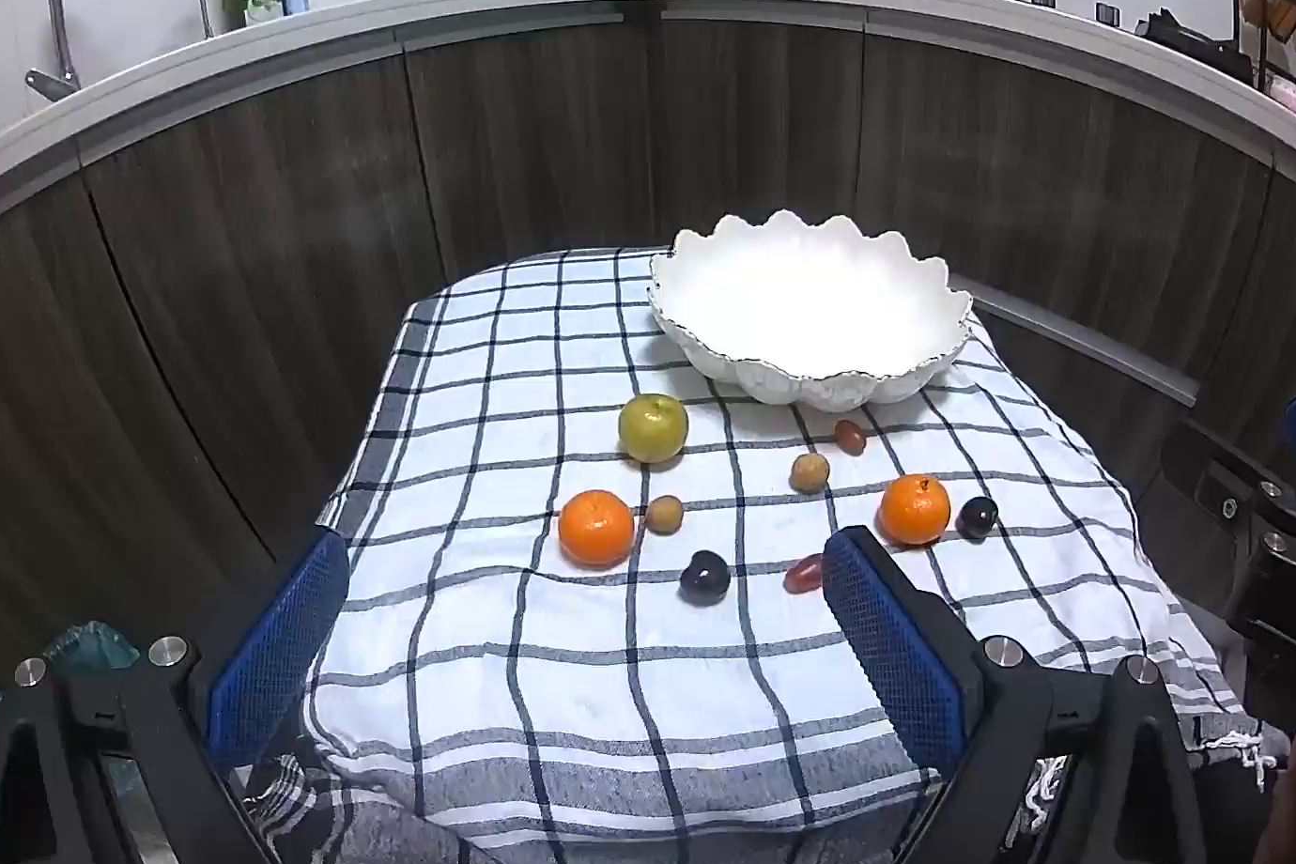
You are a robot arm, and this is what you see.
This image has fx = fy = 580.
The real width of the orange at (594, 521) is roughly 0.043 meters.
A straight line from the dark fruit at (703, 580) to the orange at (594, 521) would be 0.070 meters long.
